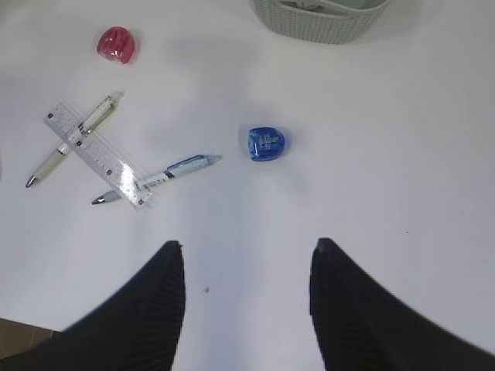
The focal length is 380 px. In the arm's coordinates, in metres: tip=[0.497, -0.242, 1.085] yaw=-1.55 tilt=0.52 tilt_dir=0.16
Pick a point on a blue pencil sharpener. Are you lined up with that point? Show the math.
Blue pencil sharpener: at (267, 142)
Going straight down, the gripper lands at: (260, 217)
Error right in the picture ≈ 0.008 m
Error up in the picture ≈ 0.082 m
Picture right, in the arm's axes = (cos(yaw), sin(yaw)) = (cos(-1.55), sin(-1.55)) = (0.021, -1.000)
Picture up, in the arm's axes = (-sin(yaw), cos(yaw)) = (1.000, 0.021)
Move = error right × picture right + error up × picture up = 0.008 × (0.021, -1.000) + 0.082 × (1.000, 0.021) = (0.082, -0.006) m
Goal = tip + move = (0.497, -0.242) + (0.082, -0.006) = (0.579, -0.248) m
Length of the move = √(0.082² + (-0.006)²) = 0.082 m
Lined up (within 0.02 m)? 0.082 ≥ 0.02, so no
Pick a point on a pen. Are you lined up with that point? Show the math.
Pen: at (199, 161)
Going straight down, the gripper lands at: (260, 217)
Error right in the picture ≈ -0.068 m
Error up in the picture ≈ 0.062 m
Picture right, in the arm's axes = (cos(yaw), sin(yaw)) = (cos(-1.55), sin(-1.55)) = (0.021, -1.000)
Picture up, in the arm's axes = (-sin(yaw), cos(yaw)) = (1.000, 0.021)
Move = error right × picture right + error up × picture up = -0.068 × (0.021, -1.000) + 0.062 × (1.000, 0.021) = (0.061, 0.069) m
Goal = tip + move = (0.497, -0.242) + (0.061, 0.069) = (0.558, -0.173) m
Length of the move = √(0.061² + 0.069²) = 0.092 m
Lined up (within 0.02 m)? 0.092 ≥ 0.02, so no
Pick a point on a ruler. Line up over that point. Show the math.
Ruler: at (93, 150)
Going straight down, the gripper lands at: (260, 217)
Error right in the picture ≈ -0.191 m
Error up in the picture ≈ 0.077 m
Picture right, in the arm's axes = (cos(yaw), sin(yaw)) = (cos(-1.55), sin(-1.55)) = (0.021, -1.000)
Picture up, in the arm's axes = (-sin(yaw), cos(yaw)) = (1.000, 0.021)
Move = error right × picture right + error up × picture up = -0.191 × (0.021, -1.000) + 0.077 × (1.000, 0.021) = (0.073, 0.193) m
Goal = tip + move = (0.497, -0.242) + (0.073, 0.193) = (0.570, -0.049) m
Length of the move = √(0.073² + 0.193²) = 0.206 m
Lined up to begin with (within 0.02 m)? 0.206 ≥ 0.02, so no
